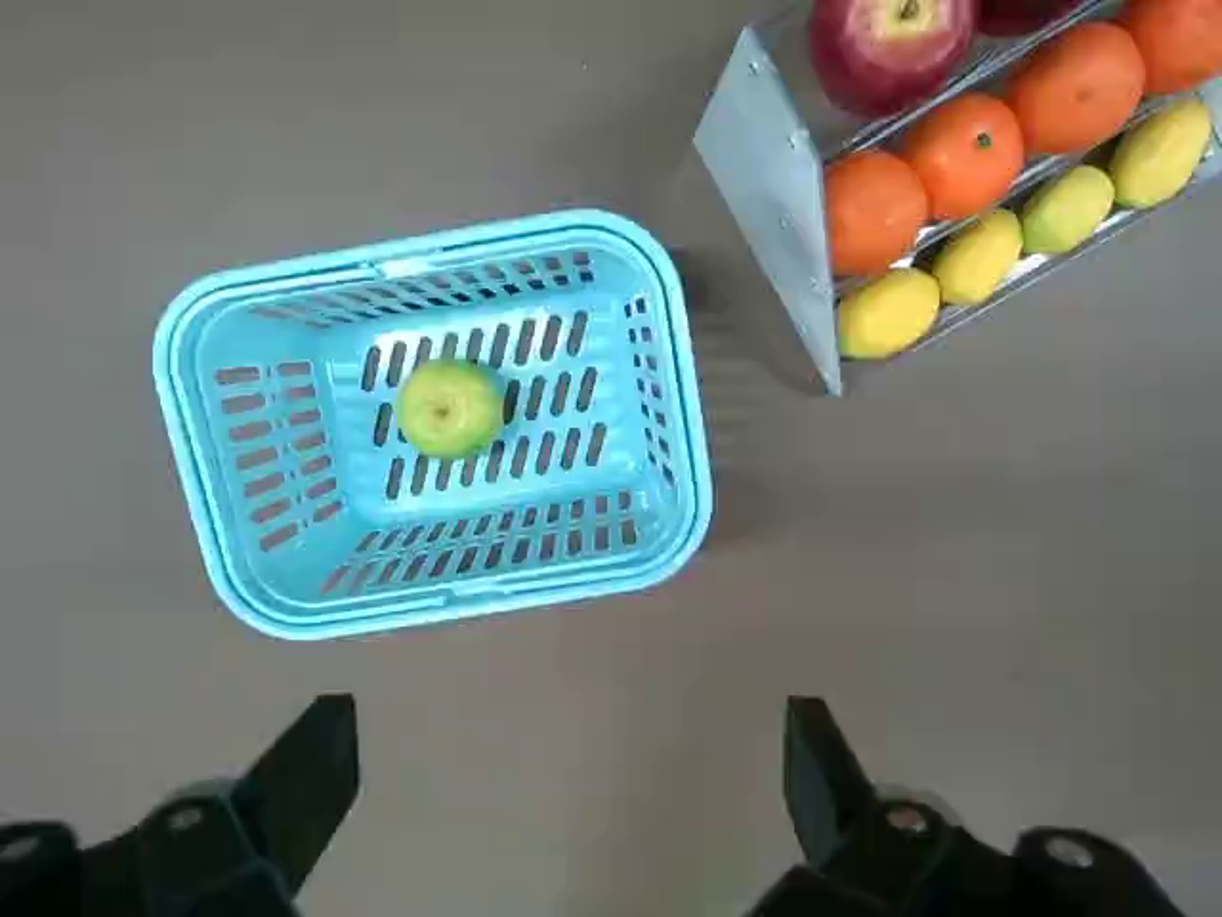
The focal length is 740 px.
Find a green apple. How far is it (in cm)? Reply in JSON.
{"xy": [451, 409], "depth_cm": 56.1}
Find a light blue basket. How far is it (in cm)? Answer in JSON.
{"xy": [411, 251], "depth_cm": 43.4}
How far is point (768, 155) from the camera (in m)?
0.444
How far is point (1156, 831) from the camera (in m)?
0.699
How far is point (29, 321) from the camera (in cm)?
61.1
